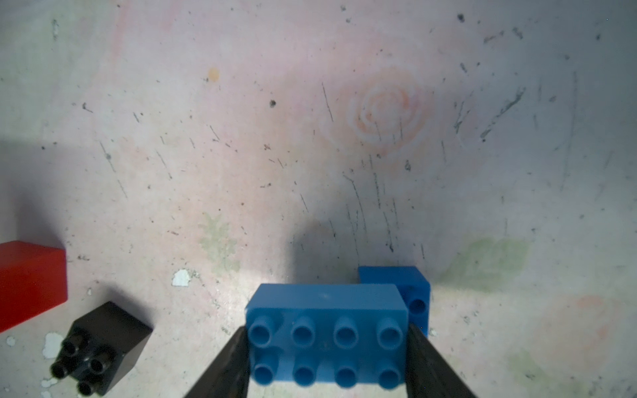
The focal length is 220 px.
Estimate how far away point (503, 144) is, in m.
0.112
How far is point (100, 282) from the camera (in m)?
0.138
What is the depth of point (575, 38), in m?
0.104
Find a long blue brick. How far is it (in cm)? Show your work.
Location: (328, 333)
Endpoints: (248, 336), (406, 336)
Apparent size = 406 - 248 = 158 px
True size ≈ 5.4 cm
Distance from the camera = focal length * true size / apparent size = 220 * 5.4 / 158 = 7.5 cm
